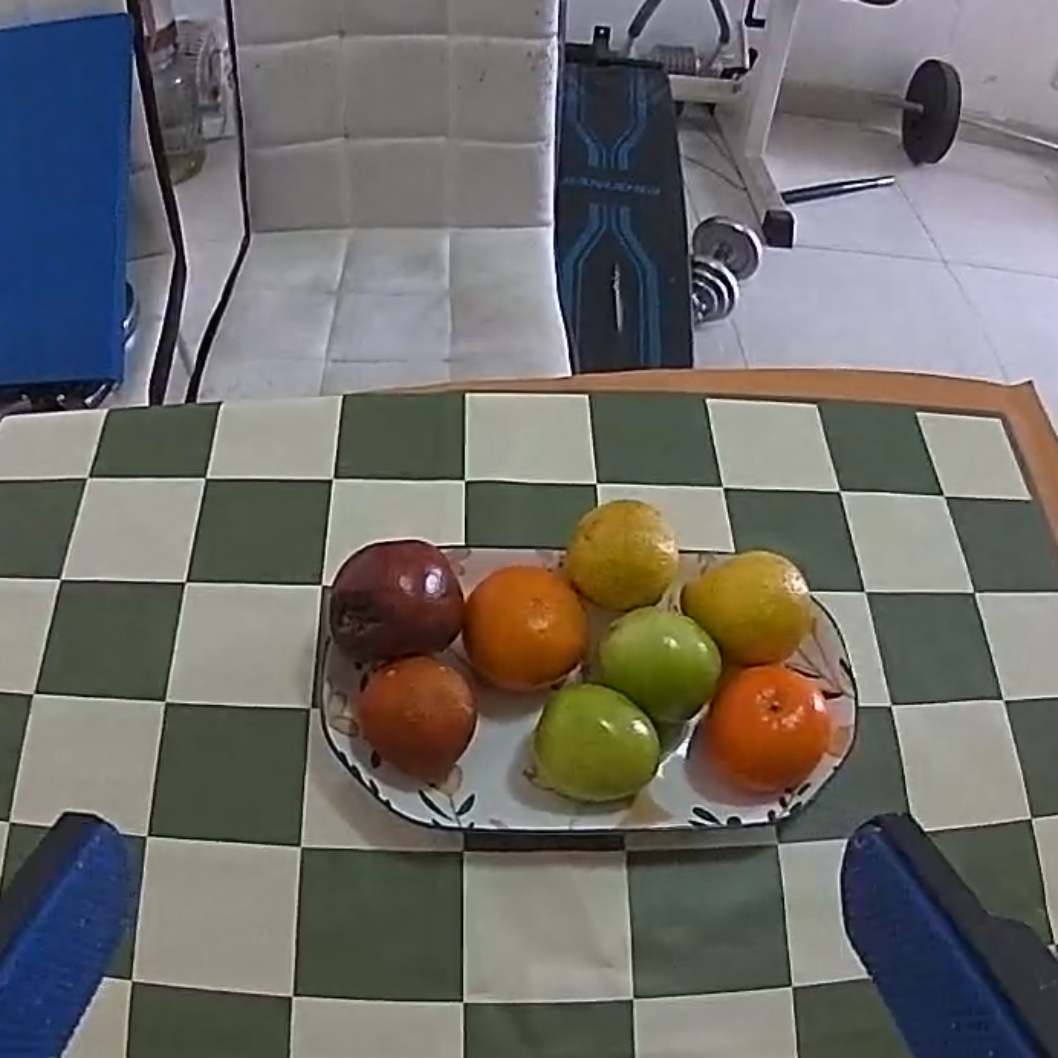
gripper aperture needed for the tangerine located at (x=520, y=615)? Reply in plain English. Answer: In reality, the tangerine located at (x=520, y=615) is 6.0 cm wide.
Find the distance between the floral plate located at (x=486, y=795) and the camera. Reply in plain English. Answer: From where the picture was taken, the floral plate located at (x=486, y=795) is about 44.9 cm away.
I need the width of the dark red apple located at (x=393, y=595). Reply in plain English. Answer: In reality, the dark red apple located at (x=393, y=595) is 6.4 cm wide.
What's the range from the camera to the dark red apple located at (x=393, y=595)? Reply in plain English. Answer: In camera coordinates, the dark red apple located at (x=393, y=595) has a depth of 43.3 cm.
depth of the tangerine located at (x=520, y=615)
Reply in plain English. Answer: From the lens, the tangerine located at (x=520, y=615) is about 45.3 cm away.
